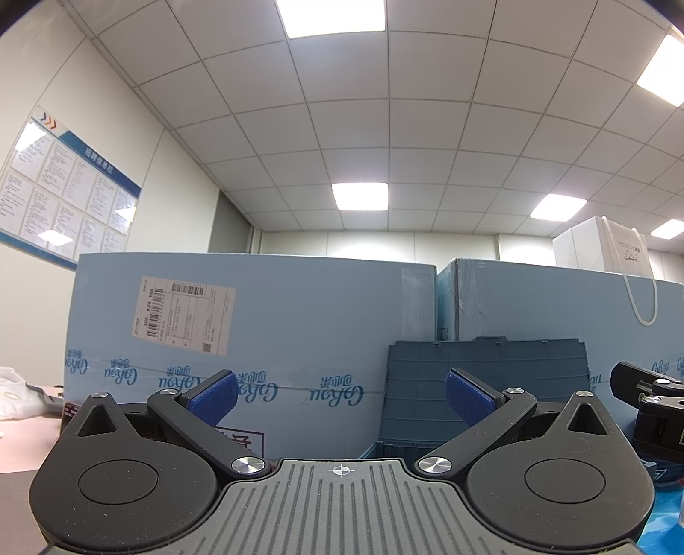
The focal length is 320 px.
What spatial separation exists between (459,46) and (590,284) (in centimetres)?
188.1

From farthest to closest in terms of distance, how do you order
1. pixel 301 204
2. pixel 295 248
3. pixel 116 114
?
pixel 295 248 → pixel 301 204 → pixel 116 114

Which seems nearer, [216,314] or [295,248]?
[216,314]

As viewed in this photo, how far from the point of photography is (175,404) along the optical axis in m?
0.085

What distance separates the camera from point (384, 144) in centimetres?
249.3

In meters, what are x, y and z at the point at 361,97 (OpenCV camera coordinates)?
(0.130, -1.406, 1.966)

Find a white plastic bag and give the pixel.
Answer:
[17,393]

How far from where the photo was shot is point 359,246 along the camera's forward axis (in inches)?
166.66

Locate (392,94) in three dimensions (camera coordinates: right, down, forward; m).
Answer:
(0.346, -1.404, 1.902)

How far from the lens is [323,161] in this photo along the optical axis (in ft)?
9.163

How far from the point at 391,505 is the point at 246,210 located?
4126 mm

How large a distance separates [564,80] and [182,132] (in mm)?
3029

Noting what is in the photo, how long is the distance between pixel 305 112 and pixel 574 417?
253.5cm

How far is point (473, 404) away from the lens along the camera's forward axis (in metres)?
0.111

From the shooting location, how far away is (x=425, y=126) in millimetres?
2201

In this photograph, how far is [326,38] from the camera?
144.2cm

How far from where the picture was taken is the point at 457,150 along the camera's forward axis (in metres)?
2.447

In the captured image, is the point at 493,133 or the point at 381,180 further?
the point at 381,180
